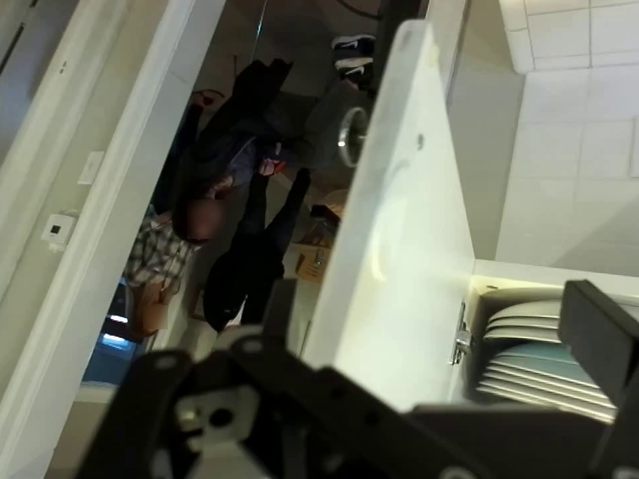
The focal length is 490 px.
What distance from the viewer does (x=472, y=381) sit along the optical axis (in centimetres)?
51.4

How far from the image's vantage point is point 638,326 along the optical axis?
0.396 feet

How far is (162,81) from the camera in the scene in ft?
5.133

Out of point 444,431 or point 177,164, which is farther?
point 177,164

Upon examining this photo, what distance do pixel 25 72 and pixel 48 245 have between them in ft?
5.046

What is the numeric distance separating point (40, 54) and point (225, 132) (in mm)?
1140

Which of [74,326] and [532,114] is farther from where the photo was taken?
[74,326]

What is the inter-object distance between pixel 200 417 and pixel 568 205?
85.0 centimetres

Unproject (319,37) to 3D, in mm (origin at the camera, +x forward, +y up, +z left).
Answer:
(2474, 1024, -4)

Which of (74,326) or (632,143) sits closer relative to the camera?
(632,143)

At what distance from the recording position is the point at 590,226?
794mm

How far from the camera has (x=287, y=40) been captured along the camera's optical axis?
2543 millimetres

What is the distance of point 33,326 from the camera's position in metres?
1.388

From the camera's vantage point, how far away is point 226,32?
2.616 meters

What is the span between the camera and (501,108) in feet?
3.126

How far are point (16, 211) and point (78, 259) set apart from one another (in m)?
0.341

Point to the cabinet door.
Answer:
[407, 245]

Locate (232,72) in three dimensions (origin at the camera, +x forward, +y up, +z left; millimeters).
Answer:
(2899, 987, 508)
